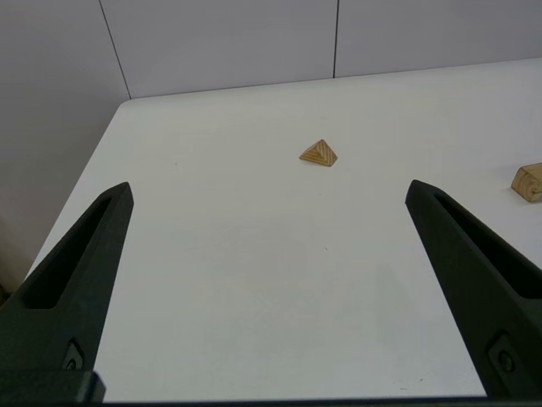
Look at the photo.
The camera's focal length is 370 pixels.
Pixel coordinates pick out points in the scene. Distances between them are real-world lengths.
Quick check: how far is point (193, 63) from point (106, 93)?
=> My estimate is 18.4 cm.
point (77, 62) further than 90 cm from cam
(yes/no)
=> no
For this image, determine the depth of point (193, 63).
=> 67.3 cm from the camera.
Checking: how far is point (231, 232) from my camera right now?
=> Somewhere near 41.0 cm.
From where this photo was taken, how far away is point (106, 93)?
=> Close to 69.5 cm.
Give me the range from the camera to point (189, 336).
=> 31.5 cm from the camera.
